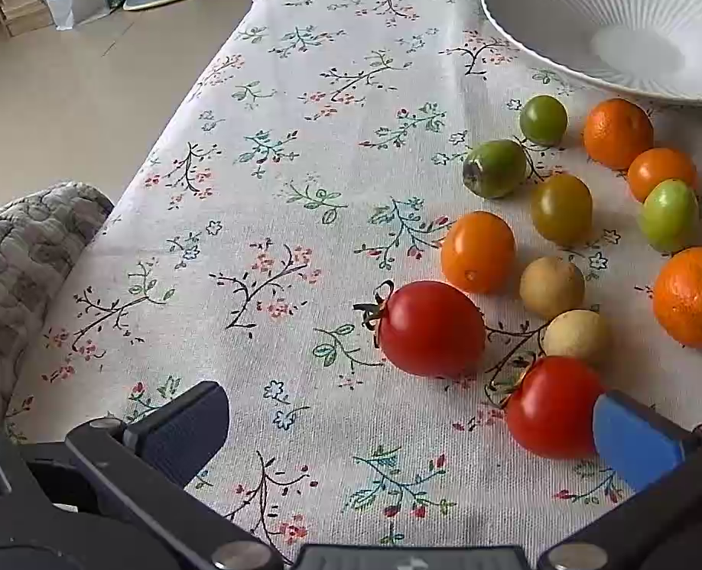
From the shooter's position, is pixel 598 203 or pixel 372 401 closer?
pixel 372 401

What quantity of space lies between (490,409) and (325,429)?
0.063m

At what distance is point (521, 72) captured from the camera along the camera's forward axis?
321mm

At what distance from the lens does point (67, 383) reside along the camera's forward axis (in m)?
0.248

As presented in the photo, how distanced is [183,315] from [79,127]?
0.950m

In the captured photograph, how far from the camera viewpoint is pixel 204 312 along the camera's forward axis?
0.259 m

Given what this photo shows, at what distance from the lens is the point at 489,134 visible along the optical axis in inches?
11.71

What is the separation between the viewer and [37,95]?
115.3 centimetres

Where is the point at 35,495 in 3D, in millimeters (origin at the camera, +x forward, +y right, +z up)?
(70, -46, -31)

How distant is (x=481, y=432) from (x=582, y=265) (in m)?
0.090

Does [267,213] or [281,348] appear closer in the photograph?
[281,348]

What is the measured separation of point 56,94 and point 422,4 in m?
1.060

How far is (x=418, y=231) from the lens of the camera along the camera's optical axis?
265mm

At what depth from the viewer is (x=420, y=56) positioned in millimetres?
355

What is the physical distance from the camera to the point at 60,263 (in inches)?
11.42

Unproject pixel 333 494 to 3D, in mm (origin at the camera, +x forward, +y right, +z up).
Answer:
(197, -8, -76)

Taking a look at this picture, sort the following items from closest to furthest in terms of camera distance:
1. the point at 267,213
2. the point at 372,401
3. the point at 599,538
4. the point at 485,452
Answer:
the point at 599,538
the point at 485,452
the point at 372,401
the point at 267,213

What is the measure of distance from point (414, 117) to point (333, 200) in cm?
7.7

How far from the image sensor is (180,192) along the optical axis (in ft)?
1.028

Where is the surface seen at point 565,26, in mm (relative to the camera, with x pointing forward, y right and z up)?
(327, 138, 170)

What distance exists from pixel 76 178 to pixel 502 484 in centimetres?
95.4

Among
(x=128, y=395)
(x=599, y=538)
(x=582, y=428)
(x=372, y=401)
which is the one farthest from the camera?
(x=128, y=395)

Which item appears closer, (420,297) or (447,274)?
(420,297)
